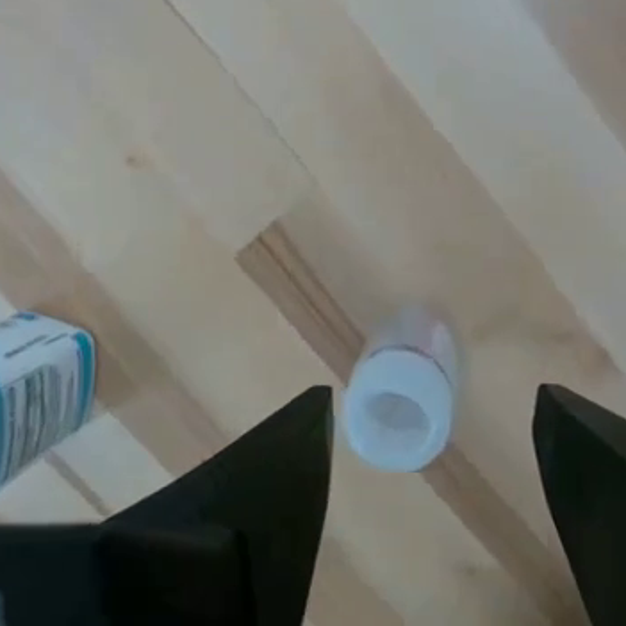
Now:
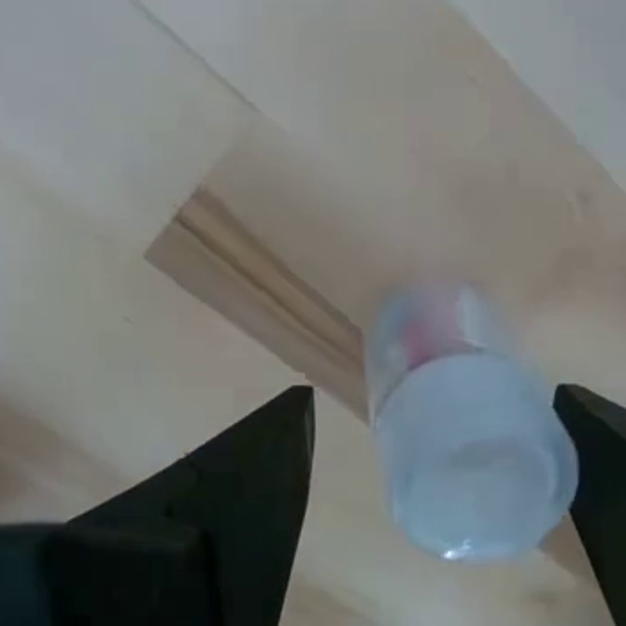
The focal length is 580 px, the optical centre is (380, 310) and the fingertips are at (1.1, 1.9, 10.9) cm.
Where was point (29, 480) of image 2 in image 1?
[137, 390]
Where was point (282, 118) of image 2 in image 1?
[331, 188]
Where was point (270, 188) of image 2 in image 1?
[317, 229]
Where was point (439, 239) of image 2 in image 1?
[423, 282]
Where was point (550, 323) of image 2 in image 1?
[490, 354]
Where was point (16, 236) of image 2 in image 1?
[167, 233]
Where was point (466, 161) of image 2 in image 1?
[444, 233]
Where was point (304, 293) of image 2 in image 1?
[329, 303]
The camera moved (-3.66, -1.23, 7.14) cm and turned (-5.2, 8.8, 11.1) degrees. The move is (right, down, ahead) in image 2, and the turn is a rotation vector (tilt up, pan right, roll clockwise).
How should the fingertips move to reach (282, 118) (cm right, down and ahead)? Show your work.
Match in image 1: (331, 188)
Lens distortion: small
With the camera's turn undone = (331, 188) rotated by (5.2, -8.8, -11.1) degrees = (208, 149)
Disparity in x = 208 - 282 = -74 px
Pixels from centre = 208 - 380 = -172 px
Depth = (focal length · move right - pixels from centre · move ahead) / disparity = (580 · (-3.66) - (-172) · 7.14) / (-74) = (-2122.8 - (-1228.08)) / (-74) = -894.72 / (-74) = 12.1 cm
Right of the camera = (x - centre x) · depth / focal length = (282 - 380) · 12.1 / 580 = -2.0 cm
Down from the camera = (y - centre y) · depth / focal length = (118 - 310) · 12.1 / 580 = -4.0 cm
Offset = (right, down, depth) - fingertips = (-2.0, -4.0, 12.1) - (1.1, 1.9, 10.9) = (-3.1, -5.9, 1.2) cm
Would closing now pinch that exact spot? no
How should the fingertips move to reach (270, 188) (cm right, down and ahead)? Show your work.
Match in image 1: (317, 229)
Lens distortion: small
With the camera's turn undone = (317, 229) rotated by (5.2, -8.8, -11.1) degrees = (203, 195)
Disparity in x = 203 - 270 = -67 px
Pixels from centre = 203 - 380 = -177 px
Depth = (focal length · move right - pixels from centre · move ahead) / disparity = (580 · (-3.66) - (-177) · 7.14) / (-67) = (-2122.8 - (-1263.78)) / (-67) = -859.02 / (-67) = 12.8 cm
Right of the camera = (x - centre x) · depth / focal length = (270 - 380) · 12.8 / 580 = -2.4 cm
Down from the camera = (y - centre y) · depth / focal length = (188 - 310) · 12.8 / 580 = -2.7 cm
Offset = (right, down, depth) - fingertips = (-2.4, -2.7, 12.8) - (1.1, 1.9, 10.9) = (-3.5, -4.6, 1.9) cm
Would closing now pinch that exact spot? no
